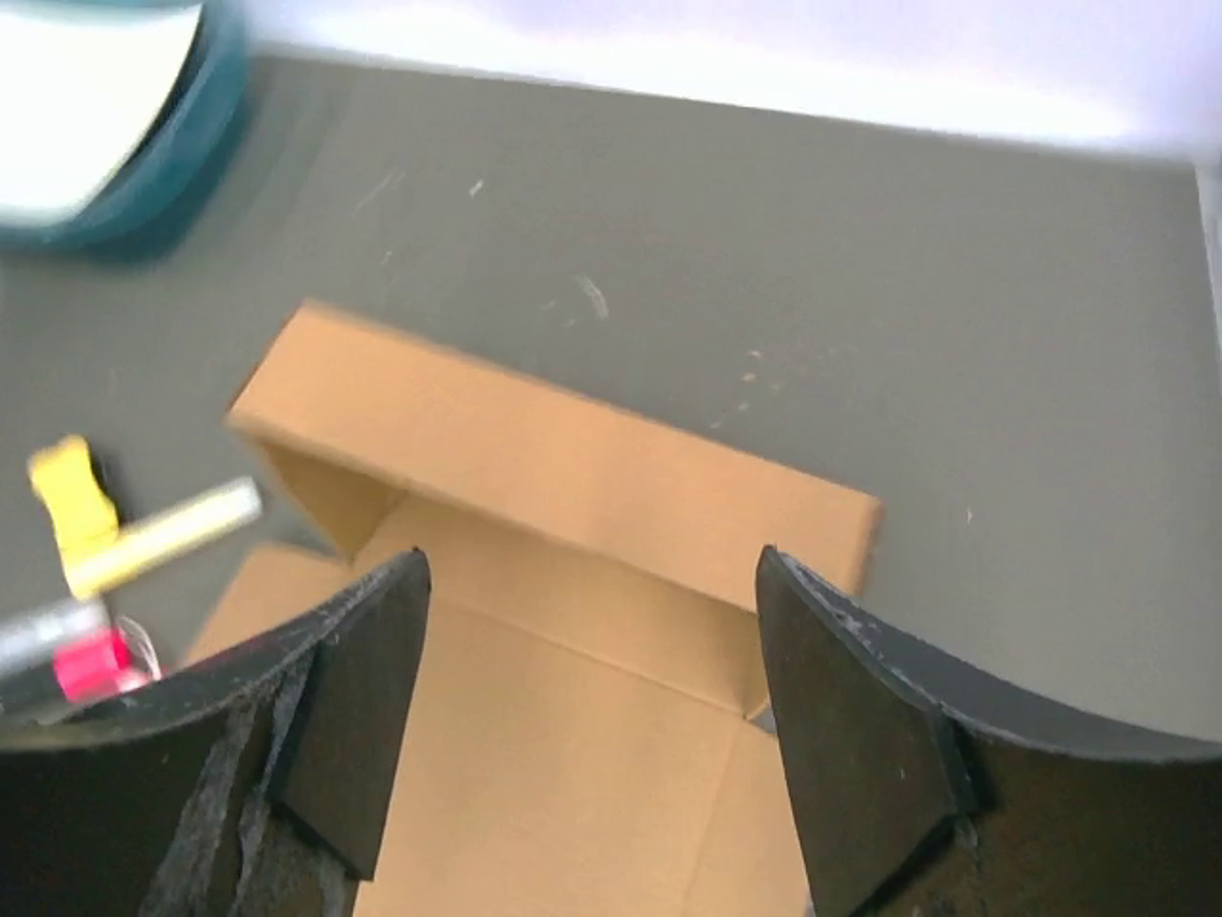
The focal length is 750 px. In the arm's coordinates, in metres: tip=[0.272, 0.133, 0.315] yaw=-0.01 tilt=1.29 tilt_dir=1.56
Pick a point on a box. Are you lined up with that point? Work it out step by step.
Box: at (587, 772)
Spot straight below the gripper: (607, 716)
Error right in the image ~ -0.012 m
Error up in the image ~ -0.029 m
Image right, in the arm's axes = (cos(yaw), sin(yaw)) = (cos(-0.01), sin(-0.01)) = (1.000, -0.010)
Image up, in the arm's axes = (-sin(yaw), cos(yaw)) = (0.010, 1.000)
Move = error right * image right + error up * image up = -0.012 * (1.000, -0.010) + (-0.029) * (0.010, 1.000) = (-0.012, -0.029) m
New position = tip + move = (0.272, 0.133) + (-0.012, -0.029) = (0.260, 0.104) m
Distance to move = sqrt((-0.012)**2 + (-0.029)**2) = 0.031 m
Lined up (within 0.02 m)? 0.031 >= 0.02, so no
